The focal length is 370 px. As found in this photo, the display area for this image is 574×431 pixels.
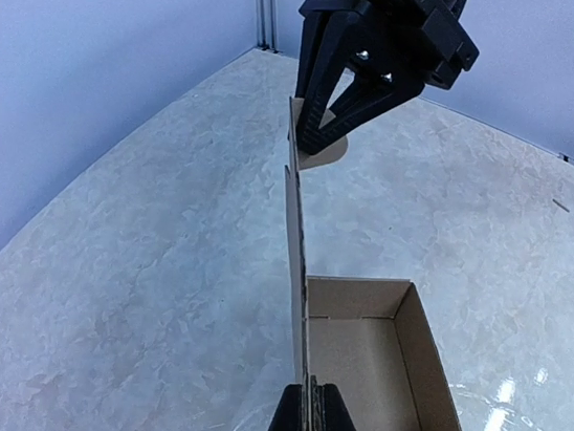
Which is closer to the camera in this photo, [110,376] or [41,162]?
[110,376]

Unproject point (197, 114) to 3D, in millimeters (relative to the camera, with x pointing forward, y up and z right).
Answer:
(562, 159, -143)

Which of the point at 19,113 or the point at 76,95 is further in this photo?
the point at 76,95

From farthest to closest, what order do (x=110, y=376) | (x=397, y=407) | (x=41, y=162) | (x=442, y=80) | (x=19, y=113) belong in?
(x=41, y=162) → (x=19, y=113) → (x=110, y=376) → (x=397, y=407) → (x=442, y=80)

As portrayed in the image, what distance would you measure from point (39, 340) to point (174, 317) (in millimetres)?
164

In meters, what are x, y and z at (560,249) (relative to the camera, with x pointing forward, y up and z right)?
(0.378, -0.043, 0.346)

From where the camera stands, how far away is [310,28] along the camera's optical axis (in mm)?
197

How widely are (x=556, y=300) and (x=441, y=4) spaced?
1.181 ft

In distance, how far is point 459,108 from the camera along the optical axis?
62.8cm

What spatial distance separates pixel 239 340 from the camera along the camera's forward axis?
334 mm

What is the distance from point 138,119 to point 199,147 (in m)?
0.15

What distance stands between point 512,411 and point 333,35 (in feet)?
1.14

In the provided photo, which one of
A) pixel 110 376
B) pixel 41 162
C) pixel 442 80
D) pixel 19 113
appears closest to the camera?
pixel 442 80

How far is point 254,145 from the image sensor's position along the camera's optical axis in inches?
20.02

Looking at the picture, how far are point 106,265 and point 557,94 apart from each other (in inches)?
28.63

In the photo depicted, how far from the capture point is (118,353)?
32.3 cm

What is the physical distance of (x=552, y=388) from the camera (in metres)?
0.28

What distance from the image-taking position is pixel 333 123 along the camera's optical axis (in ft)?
0.66

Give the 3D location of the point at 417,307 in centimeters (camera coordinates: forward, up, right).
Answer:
(27.2, -7.3, 10.2)

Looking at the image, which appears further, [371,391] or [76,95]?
[76,95]

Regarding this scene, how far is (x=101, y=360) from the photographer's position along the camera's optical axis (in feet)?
1.04

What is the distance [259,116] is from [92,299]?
1.152 feet

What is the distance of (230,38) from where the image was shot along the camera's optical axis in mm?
669
